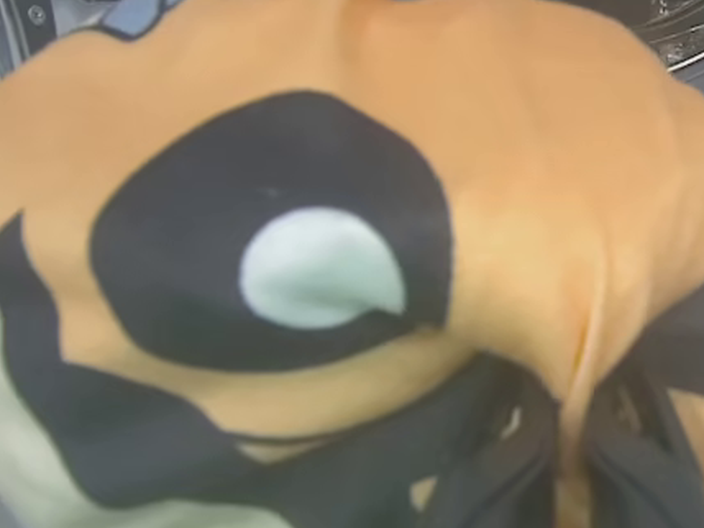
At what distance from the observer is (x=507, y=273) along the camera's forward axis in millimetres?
84

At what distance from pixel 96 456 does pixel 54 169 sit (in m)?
0.035

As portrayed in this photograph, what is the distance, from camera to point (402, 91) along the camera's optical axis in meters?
0.095

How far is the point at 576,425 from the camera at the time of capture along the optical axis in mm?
84

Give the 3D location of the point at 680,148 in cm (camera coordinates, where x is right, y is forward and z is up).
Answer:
(3.9, 9.3, 1.4)

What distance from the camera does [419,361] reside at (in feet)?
0.321

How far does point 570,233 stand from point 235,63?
0.046 metres

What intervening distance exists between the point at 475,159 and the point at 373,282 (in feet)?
0.057

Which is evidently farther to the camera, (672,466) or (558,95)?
(558,95)

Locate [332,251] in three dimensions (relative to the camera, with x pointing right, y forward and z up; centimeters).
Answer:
(-0.2, 9.0, 0.1)

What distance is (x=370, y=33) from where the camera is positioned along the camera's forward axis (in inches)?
3.94

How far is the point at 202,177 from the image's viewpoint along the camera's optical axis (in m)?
0.099

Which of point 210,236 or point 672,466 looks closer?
point 672,466

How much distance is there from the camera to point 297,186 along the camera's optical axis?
0.093 m

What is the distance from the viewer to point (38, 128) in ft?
0.378

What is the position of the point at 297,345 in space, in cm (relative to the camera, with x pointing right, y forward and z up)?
(-0.6, 9.8, -0.9)

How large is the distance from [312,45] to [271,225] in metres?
0.023

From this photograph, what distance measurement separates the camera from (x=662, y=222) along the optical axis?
0.286 ft

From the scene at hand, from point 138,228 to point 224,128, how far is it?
15 millimetres

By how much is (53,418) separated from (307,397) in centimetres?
3.1
